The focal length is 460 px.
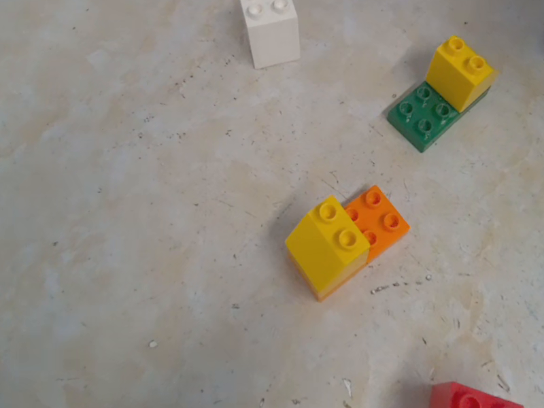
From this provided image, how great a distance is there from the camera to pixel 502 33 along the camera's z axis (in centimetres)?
29.8

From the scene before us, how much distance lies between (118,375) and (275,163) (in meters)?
0.13

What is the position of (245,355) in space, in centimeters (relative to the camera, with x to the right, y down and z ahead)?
(-1.1, 7.1, 24.2)

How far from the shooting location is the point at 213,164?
27.9 cm

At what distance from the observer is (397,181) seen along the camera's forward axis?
0.27 metres

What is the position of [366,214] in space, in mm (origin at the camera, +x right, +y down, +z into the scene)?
(54, 5, 249)

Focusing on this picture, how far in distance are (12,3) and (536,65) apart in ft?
1.21

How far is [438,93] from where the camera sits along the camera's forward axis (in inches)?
10.72

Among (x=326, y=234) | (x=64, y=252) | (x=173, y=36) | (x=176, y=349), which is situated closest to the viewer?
(x=326, y=234)

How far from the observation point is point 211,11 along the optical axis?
0.32 m

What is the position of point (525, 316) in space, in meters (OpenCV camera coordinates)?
(0.136, 0.056, 0.237)

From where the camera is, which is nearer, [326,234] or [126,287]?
[326,234]

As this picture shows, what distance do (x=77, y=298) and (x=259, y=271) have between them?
0.319 feet

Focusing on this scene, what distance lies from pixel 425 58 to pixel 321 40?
0.234ft

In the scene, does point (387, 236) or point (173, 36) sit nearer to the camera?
point (387, 236)

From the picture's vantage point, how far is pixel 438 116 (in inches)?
10.50

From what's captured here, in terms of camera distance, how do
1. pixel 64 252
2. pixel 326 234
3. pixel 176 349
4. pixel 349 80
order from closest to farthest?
pixel 326 234
pixel 176 349
pixel 64 252
pixel 349 80

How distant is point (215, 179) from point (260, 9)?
99mm

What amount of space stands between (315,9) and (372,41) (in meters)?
0.05

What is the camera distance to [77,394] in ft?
0.80

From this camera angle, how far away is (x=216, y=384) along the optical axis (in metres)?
0.24

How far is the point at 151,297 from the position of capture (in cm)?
25.5

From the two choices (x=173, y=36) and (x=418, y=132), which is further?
(x=173, y=36)
